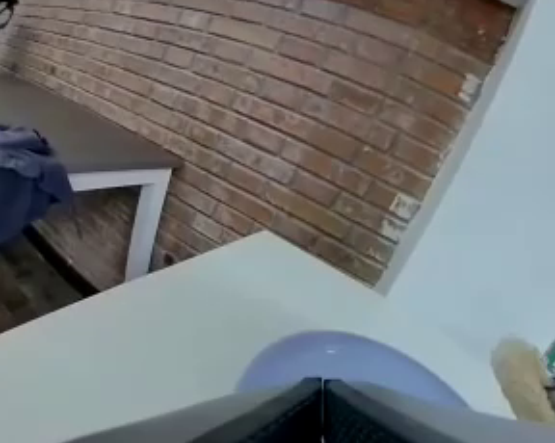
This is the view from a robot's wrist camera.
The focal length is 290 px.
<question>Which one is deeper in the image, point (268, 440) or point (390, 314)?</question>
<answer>Point (390, 314)</answer>
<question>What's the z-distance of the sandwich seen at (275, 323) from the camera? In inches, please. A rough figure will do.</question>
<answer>I don't see the sandwich anywhere in the frame.</answer>
